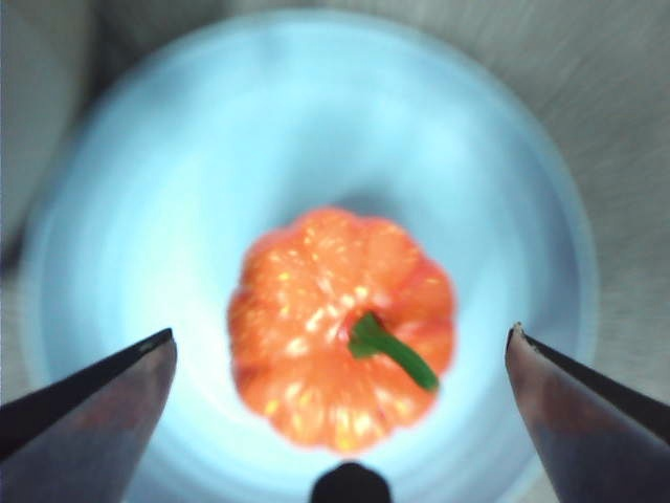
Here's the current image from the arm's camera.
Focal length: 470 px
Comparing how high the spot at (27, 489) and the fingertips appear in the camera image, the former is lower.
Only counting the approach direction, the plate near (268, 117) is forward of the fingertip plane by 8 cm.
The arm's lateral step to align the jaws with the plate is 3 cm to the left.
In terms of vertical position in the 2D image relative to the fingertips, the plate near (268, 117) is further up.
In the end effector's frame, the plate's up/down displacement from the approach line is 5 cm up.
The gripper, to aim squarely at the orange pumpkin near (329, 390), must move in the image down.
